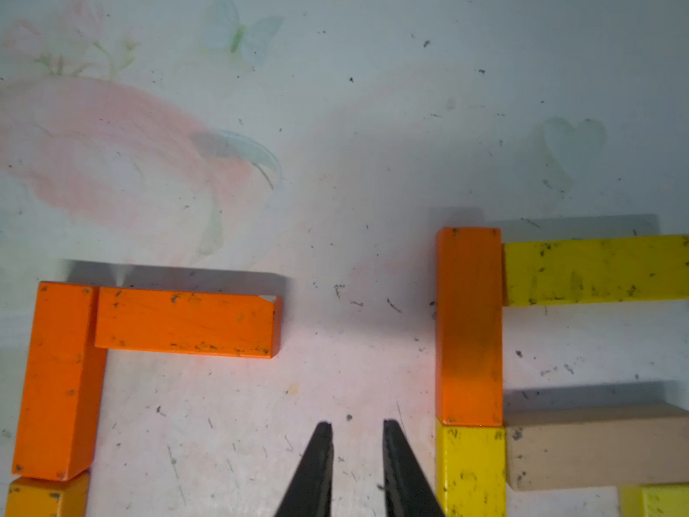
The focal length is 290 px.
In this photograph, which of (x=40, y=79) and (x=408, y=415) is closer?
(x=408, y=415)

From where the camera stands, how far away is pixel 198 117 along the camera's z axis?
0.173 metres

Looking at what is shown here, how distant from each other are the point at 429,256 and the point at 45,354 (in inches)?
8.06

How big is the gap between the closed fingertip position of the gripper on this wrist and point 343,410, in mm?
62

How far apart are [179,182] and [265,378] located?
11.5 centimetres

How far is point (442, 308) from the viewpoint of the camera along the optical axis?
141 millimetres

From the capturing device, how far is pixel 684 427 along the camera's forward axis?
12.9 cm

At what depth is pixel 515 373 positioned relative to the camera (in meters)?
0.149

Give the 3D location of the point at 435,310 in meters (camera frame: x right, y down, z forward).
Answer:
(0.049, 0.026, 0.154)

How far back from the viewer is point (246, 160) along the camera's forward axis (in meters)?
0.169

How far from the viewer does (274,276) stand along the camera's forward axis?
161mm

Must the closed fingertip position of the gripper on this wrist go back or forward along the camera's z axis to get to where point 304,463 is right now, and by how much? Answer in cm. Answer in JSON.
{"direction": "back", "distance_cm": 1.9}

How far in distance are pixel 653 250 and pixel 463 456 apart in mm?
129

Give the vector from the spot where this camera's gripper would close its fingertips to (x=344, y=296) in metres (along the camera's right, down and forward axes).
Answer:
(-0.002, -0.034, 0.064)

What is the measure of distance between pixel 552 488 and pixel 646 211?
0.141m

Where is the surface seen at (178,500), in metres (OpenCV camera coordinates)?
(-0.089, 0.121, 0.153)

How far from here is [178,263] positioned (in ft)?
0.543

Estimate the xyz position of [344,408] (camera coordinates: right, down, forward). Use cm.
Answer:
(0.0, 7.4, 15.2)

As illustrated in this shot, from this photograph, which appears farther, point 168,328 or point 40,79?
point 40,79

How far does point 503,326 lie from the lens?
0.496ft

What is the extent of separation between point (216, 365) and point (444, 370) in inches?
4.73

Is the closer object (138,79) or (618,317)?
(618,317)

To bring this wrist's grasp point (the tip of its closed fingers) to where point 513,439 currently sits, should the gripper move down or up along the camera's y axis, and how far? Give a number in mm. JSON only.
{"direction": "down", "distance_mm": 26}

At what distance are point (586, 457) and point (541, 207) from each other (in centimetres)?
11.6

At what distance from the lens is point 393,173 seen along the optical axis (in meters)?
0.163
